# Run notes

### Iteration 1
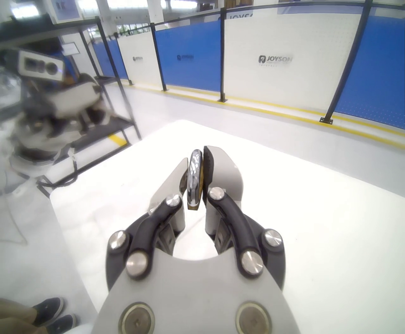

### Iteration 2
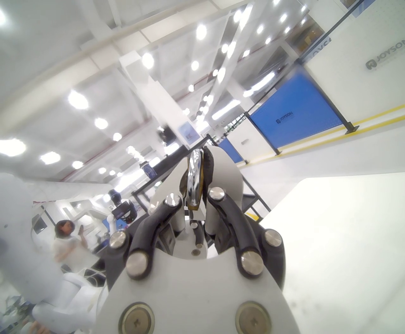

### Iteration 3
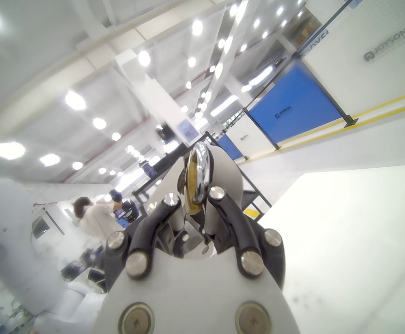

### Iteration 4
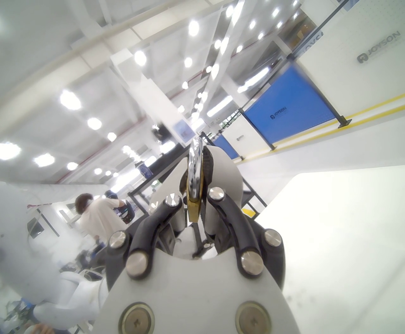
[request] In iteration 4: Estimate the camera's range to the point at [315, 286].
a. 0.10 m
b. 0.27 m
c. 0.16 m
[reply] b
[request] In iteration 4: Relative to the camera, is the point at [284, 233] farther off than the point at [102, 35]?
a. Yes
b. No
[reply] b
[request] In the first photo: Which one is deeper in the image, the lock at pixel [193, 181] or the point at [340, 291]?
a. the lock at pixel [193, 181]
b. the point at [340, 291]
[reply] b
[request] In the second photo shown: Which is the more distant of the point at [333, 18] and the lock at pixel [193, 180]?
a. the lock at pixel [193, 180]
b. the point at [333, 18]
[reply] b
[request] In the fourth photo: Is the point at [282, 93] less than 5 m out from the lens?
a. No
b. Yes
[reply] b
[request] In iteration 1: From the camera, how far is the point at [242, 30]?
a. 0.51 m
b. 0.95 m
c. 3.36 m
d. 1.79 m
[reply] d
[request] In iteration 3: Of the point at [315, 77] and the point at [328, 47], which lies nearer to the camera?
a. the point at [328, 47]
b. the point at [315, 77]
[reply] a
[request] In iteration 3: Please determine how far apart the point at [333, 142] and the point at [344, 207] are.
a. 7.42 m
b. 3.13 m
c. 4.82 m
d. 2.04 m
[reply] d
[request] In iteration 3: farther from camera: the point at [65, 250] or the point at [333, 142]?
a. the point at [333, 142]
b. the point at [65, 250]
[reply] b
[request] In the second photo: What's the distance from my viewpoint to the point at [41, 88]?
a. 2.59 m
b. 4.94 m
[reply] a
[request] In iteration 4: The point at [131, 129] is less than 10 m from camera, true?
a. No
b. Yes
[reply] b
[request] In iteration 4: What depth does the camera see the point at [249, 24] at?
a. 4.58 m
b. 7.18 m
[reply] a
